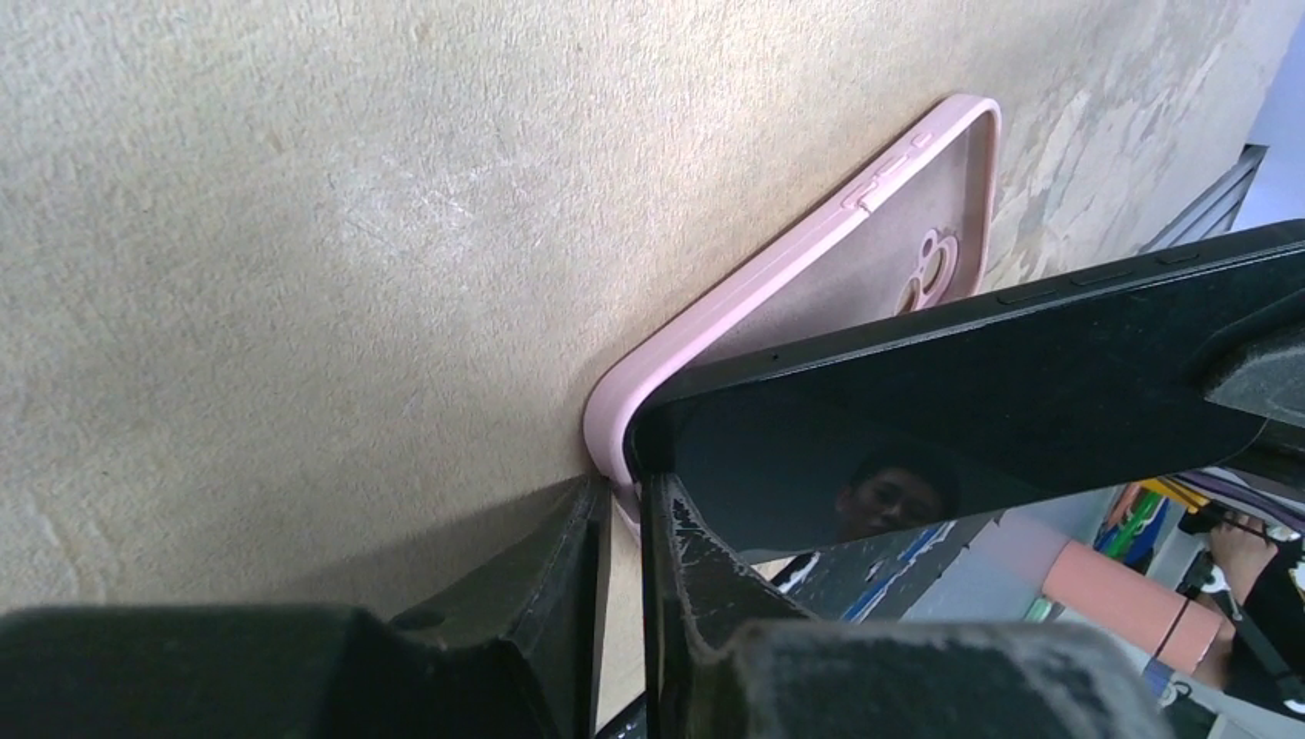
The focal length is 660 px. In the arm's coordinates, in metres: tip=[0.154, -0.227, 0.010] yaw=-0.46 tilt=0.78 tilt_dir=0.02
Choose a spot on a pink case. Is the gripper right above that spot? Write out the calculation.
Pink case: pixel (854, 268)
Where the gripper would land: (627, 487)
Error right in the image ≈ 0.086 m
Error up in the image ≈ 0.030 m
Image right, in the arm's axes = (cos(yaw), sin(yaw)) = (cos(-0.46), sin(-0.46)) = (0.896, -0.444)
Image up, in the arm's axes = (-sin(yaw), cos(yaw)) = (0.444, 0.896)
Move = error right × image right + error up × image up = 0.086 × (0.896, -0.444) + 0.030 × (0.444, 0.896) = (0.090, -0.011) m
Target = tip + move = (0.154, -0.227) + (0.090, -0.011) = (0.244, -0.238) m
Length of the move = √(0.090² + (-0.011)²) = 0.091 m
Lined up (within 0.02 m)? 0.091 ≥ 0.02, so no
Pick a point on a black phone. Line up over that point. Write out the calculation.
Black phone: pixel (1008, 399)
Where the gripper would land: (627, 487)
Error right in the image ≈ 0.066 m
Error up in the image ≈ 0.019 m
Image right, in the arm's axes = (cos(yaw), sin(yaw)) = (cos(-0.46), sin(-0.46)) = (0.896, -0.444)
Image up, in the arm's axes = (-sin(yaw), cos(yaw)) = (0.444, 0.896)
Move = error right × image right + error up × image up = 0.066 × (0.896, -0.444) + 0.019 × (0.444, 0.896) = (0.068, -0.012) m
Target = tip + move = (0.154, -0.227) + (0.068, -0.012) = (0.222, -0.239) m
Length of the move = √(0.068² + (-0.012)²) = 0.069 m
Lined up already (within 0.02 m)? 0.069 ≥ 0.02, so no
